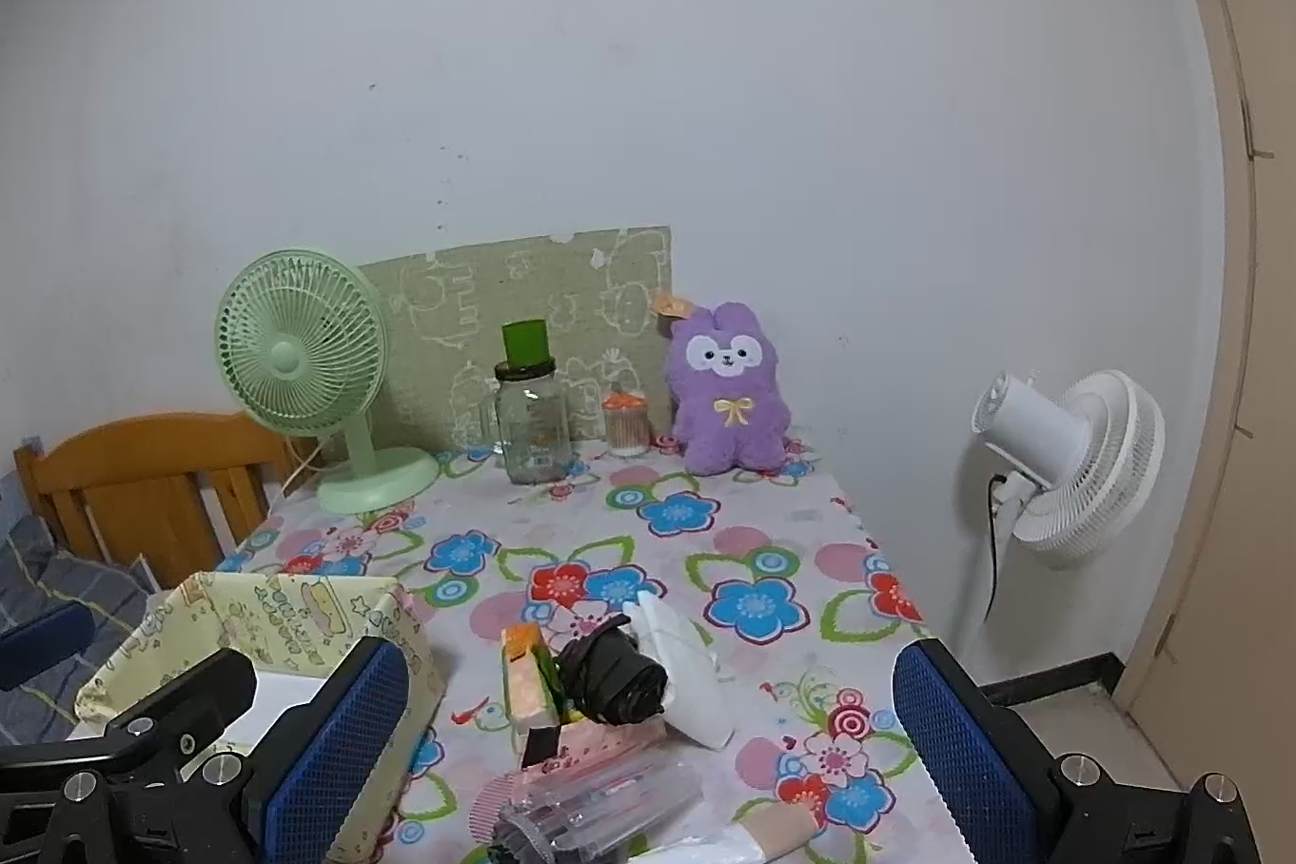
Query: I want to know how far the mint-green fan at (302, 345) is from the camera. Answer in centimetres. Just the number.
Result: 53.2
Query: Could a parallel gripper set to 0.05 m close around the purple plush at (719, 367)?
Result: Nope
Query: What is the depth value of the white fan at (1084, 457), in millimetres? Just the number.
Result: 610
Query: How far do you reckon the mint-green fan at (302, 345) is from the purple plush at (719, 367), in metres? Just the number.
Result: 0.474
